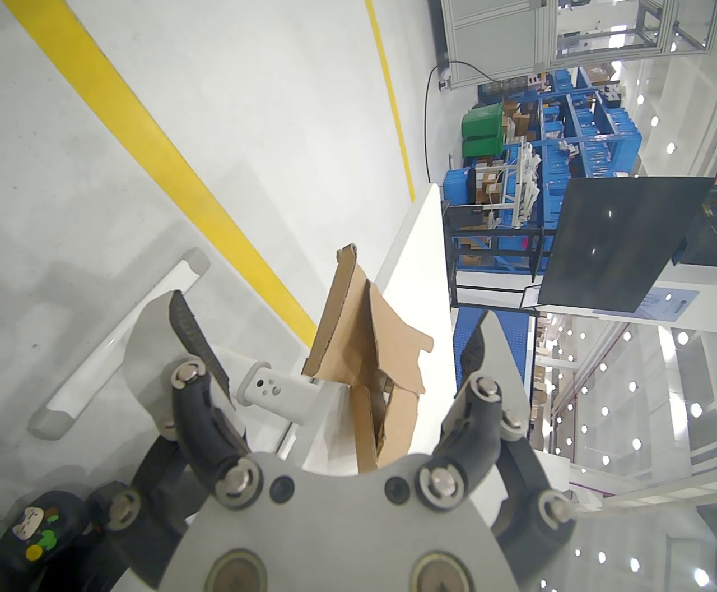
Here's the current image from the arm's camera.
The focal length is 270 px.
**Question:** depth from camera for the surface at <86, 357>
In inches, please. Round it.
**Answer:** The surface at <86, 357> lies at roughly 20 in from the camera.

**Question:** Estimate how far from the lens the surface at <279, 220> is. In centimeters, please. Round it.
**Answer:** The surface at <279, 220> is at a depth of 94 cm.

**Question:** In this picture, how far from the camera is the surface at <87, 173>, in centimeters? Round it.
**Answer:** The surface at <87, 173> is at a depth of 49 cm.

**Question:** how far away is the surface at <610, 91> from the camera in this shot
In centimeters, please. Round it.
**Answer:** Along the camera's viewing axis, the surface at <610, 91> is 320 cm out.

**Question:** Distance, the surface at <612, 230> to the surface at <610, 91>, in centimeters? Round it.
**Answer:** The surface at <612, 230> and the surface at <610, 91> sit about 308 cm from each other.

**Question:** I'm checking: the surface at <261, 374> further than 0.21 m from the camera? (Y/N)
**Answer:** Y.

